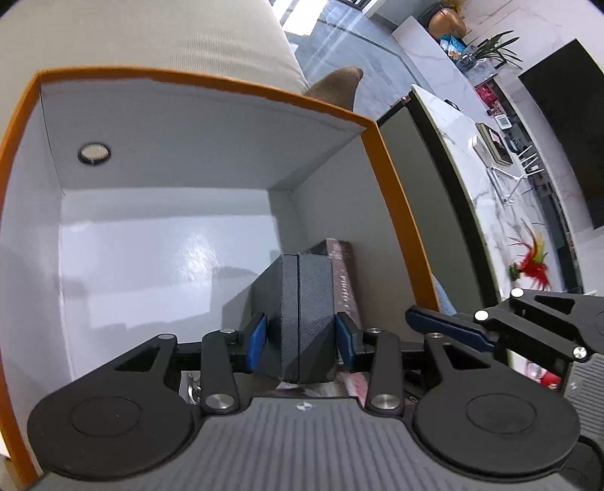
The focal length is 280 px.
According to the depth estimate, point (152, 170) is 169 mm from the camera.
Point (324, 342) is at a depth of 129 mm.
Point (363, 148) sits 193 mm from the camera.
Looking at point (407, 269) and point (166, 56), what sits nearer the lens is point (407, 269).
